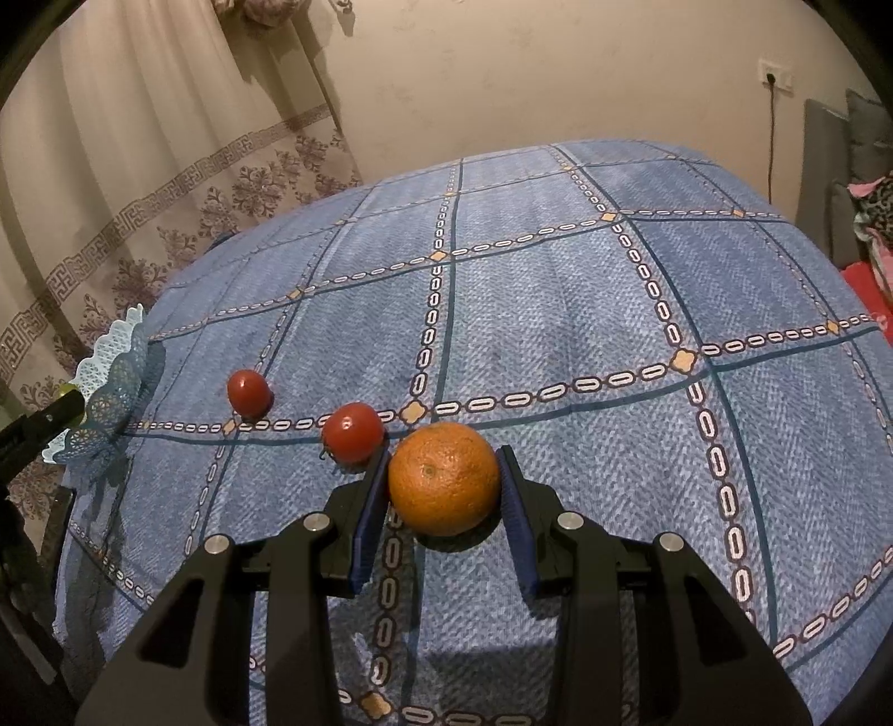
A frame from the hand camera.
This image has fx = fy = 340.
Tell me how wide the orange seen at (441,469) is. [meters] The physical width of the orange seen at (441,469) comes out to 0.035 m.
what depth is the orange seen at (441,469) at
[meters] The distance from the camera to the orange seen at (441,469) comes out to 0.101 m.
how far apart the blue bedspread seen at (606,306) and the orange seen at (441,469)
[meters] Measured point to point, the blue bedspread seen at (606,306) and the orange seen at (441,469) are 0.123 m apart.
